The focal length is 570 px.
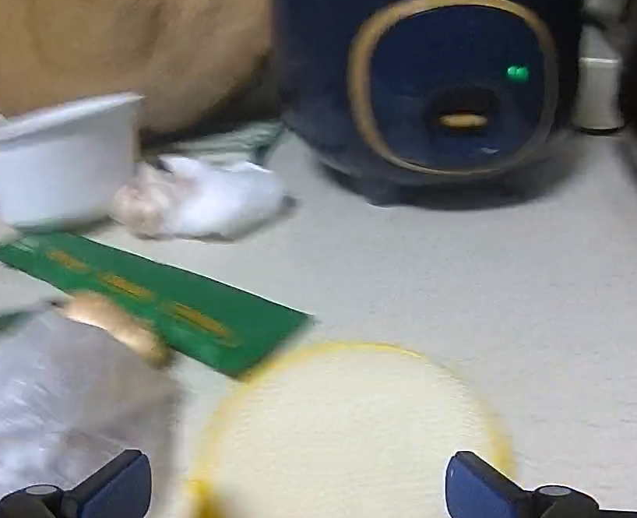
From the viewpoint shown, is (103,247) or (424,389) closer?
(424,389)

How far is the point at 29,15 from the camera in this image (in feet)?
1.681

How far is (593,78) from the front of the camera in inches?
19.46

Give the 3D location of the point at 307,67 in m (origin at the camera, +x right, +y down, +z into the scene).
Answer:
(-0.006, -0.117, 0.344)

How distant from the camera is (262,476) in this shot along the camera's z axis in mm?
196

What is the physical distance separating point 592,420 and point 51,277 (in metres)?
0.306

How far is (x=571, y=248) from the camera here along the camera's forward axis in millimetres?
314

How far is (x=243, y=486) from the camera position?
0.192 m

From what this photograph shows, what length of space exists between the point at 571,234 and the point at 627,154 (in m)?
0.168

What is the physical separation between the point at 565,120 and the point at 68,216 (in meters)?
0.336

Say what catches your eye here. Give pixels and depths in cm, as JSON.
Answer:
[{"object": "yellow-rimmed white disc", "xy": [343, 466], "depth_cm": 19.7}]

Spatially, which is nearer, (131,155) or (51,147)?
(51,147)

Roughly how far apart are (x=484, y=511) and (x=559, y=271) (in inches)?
8.55

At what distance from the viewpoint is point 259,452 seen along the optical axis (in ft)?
0.675

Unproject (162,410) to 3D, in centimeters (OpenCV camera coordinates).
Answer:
(-6.4, 6.1, 22.8)

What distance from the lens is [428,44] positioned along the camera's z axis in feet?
0.961

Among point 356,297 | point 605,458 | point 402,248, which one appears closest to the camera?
point 605,458

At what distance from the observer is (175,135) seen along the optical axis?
528 mm
